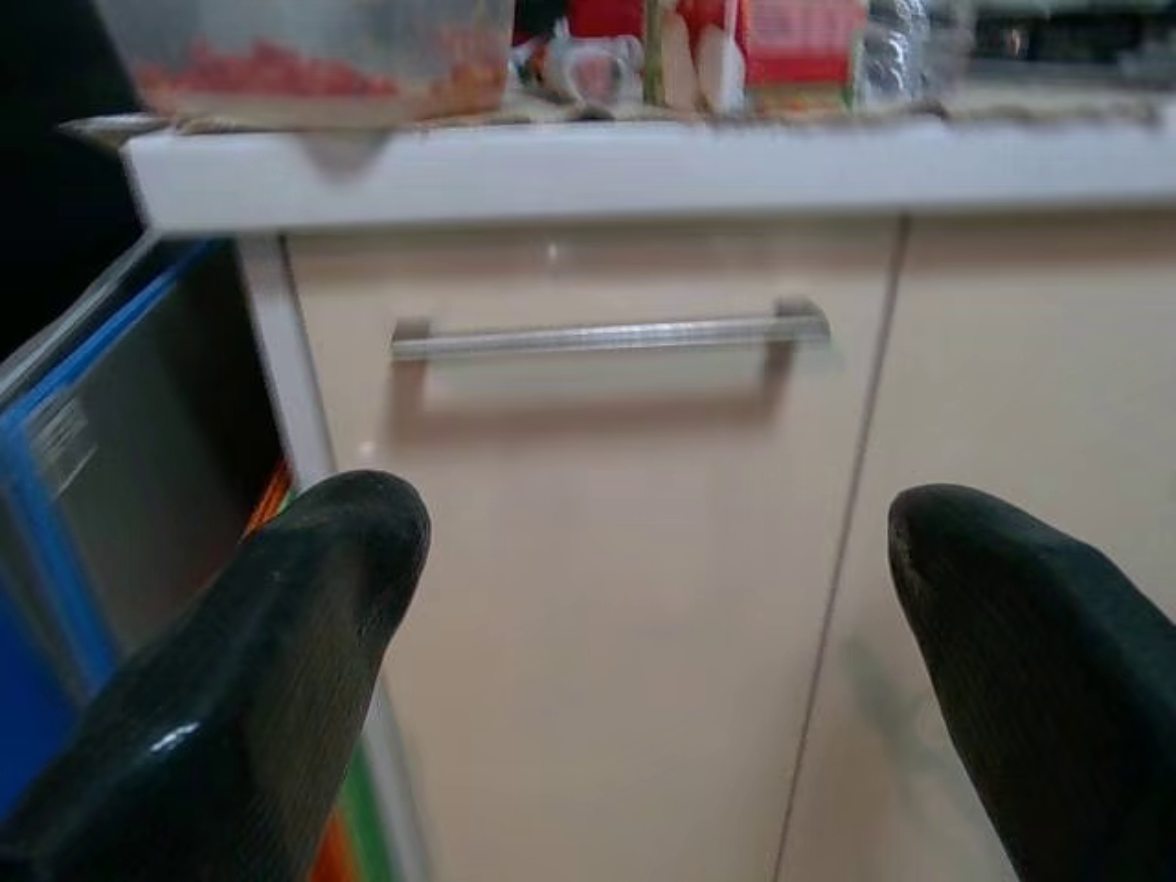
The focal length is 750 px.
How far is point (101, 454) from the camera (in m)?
0.288
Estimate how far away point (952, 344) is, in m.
0.336
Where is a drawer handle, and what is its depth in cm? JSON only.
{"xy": [798, 320], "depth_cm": 31.7}
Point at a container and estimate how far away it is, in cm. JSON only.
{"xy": [254, 63], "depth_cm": 22.4}
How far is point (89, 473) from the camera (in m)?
0.282
